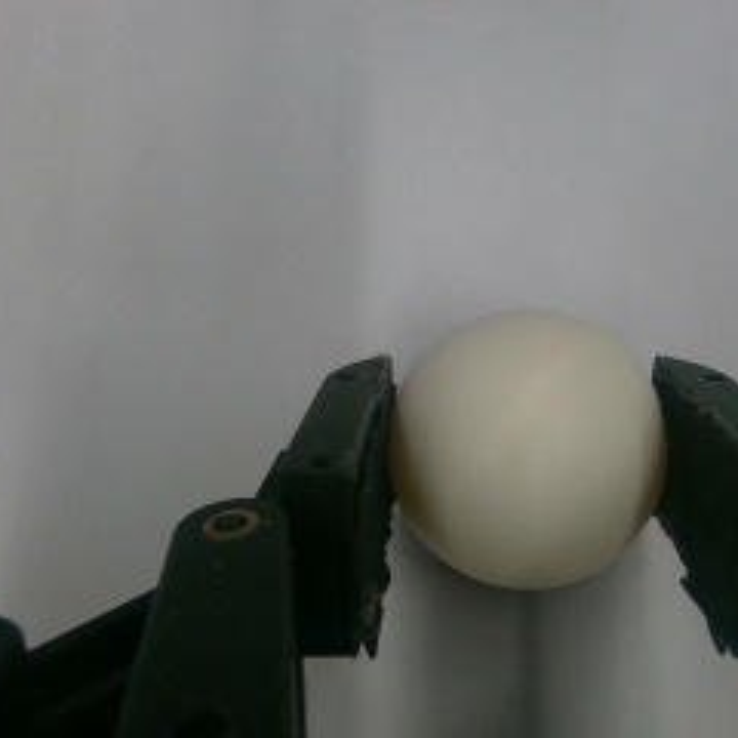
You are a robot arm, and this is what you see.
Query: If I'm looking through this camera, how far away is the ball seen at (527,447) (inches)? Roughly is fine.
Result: approximately 3 inches
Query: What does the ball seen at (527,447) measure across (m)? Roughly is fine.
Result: approximately 0.03 meters
